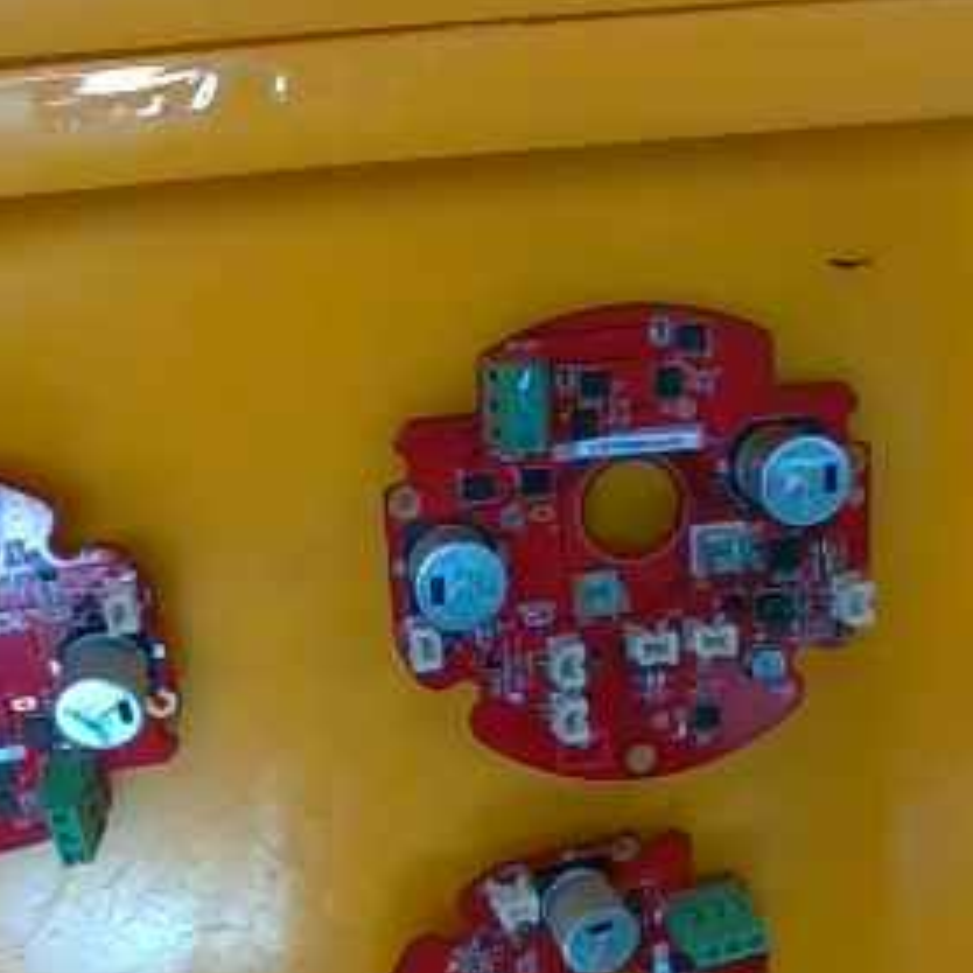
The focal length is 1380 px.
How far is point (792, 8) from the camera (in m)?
0.17
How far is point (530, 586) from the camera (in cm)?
25.8
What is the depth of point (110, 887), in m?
0.29
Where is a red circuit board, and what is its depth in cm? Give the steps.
Pixel: (712, 638)
Edges: (386, 542), (869, 542)
Span in pixels = 869 - 386 = 483 px
True span ~ 9.2 cm
Depth = focal length * true span / span in pixels = 1380 * 9.2 / 483 = 26.3 cm
